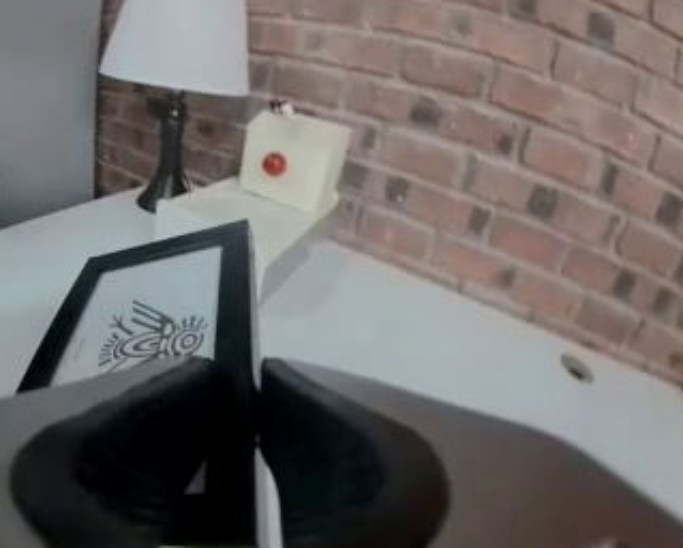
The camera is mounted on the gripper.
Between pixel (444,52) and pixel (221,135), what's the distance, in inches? 14.8
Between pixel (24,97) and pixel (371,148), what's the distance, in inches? 22.9
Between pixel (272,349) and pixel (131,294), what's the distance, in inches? 7.3
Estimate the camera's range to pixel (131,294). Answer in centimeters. 13.4
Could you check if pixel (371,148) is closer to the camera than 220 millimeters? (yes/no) no
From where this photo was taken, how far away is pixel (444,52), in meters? 0.369
